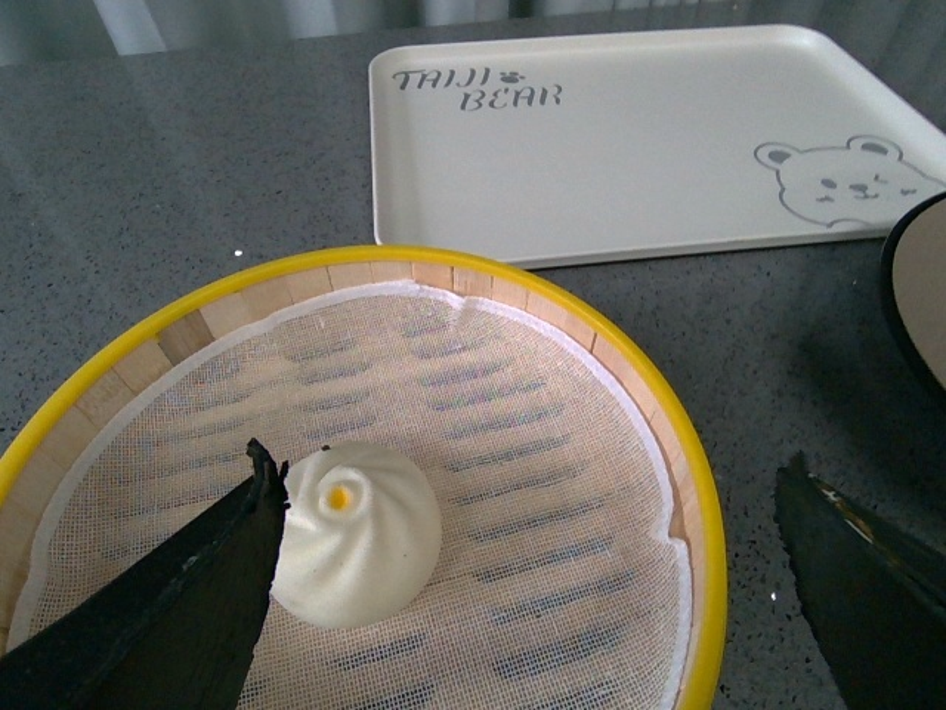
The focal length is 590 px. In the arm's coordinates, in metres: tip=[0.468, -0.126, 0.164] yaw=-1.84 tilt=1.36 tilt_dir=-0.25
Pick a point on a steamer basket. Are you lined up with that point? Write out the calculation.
Steamer basket: pixel (705, 509)
Where the gripper would land if lowered vertically: (510, 693)
Error right in the image: about 0.056 m
Error up in the image: about 0.035 m
Image right, in the arm's axes = (cos(yaw), sin(yaw)) = (cos(-1.84), sin(-1.84)) = (-0.266, -0.964)
Image up, in the arm's axes = (-sin(yaw), cos(yaw)) = (0.964, -0.266)
Move = error right * image right + error up * image up = 0.056 * (-0.266, -0.964) + 0.035 * (0.964, -0.266) = (0.019, -0.063) m
Goal = tip + move = (0.468, -0.126) + (0.019, -0.063) = (0.487, -0.189) m
Distance to move = sqrt(0.019^2 + (-0.063)^2) = 0.066 m
Lined up (within 0.02 m)? 0.066 >= 0.02, so no
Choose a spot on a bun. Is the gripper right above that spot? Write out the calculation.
Bun: pixel (359, 536)
Where the gripper would land if lowered vertically: (510, 693)
Error right in the image: about -0.041 m
Error up in the image: about 0.029 m
Image right, in the arm's axes = (cos(yaw), sin(yaw)) = (cos(-1.84), sin(-1.84)) = (-0.266, -0.964)
Image up, in the arm's axes = (-sin(yaw), cos(yaw)) = (0.964, -0.266)
Move = error right * image right + error up * image up = -0.041 * (-0.266, -0.964) + 0.029 * (0.964, -0.266) = (0.039, 0.032) m
Goal = tip + move = (0.468, -0.126) + (0.039, 0.032) = (0.507, -0.094) m
Distance to move = sqrt(0.039^2 + 0.032^2) = 0.050 m
Lined up (within 0.02 m)? 0.050 >= 0.02, so no
